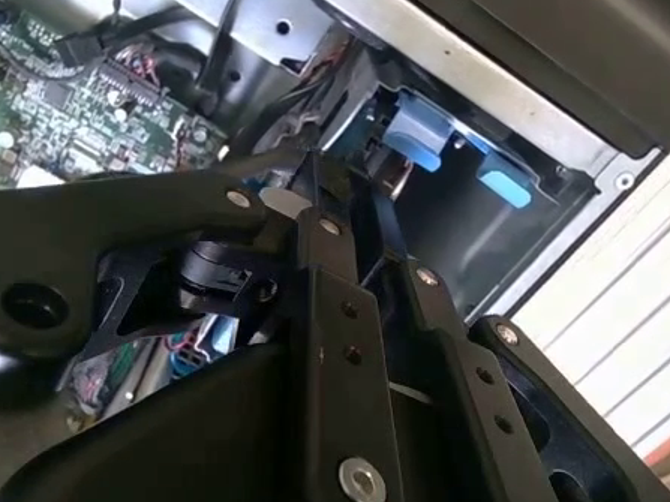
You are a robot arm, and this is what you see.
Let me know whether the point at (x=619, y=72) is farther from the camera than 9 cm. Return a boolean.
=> True
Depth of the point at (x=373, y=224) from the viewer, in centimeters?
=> Depth: 13.7 cm.
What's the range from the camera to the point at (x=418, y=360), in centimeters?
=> 10.1 cm from the camera.
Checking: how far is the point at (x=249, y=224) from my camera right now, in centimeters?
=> Roughly 10.6 cm from the viewpoint.
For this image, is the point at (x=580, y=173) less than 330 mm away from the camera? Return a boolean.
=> True
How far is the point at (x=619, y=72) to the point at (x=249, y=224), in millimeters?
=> About 102 mm apart.
